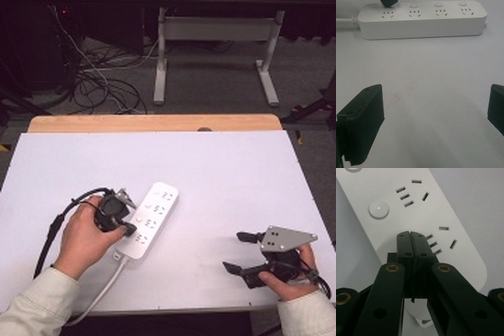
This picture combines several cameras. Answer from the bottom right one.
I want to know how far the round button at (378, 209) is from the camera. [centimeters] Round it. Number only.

11

